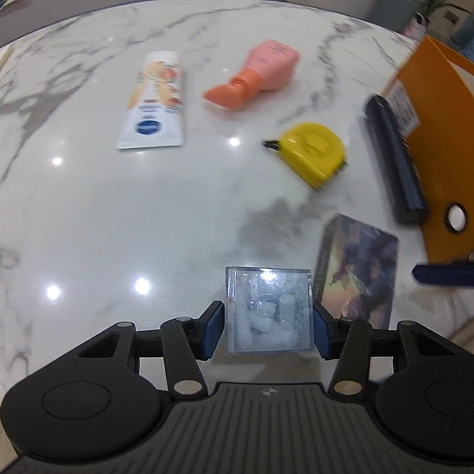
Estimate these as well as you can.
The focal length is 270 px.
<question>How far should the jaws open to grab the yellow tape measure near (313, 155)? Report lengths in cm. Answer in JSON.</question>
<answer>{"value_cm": 5.4}</answer>
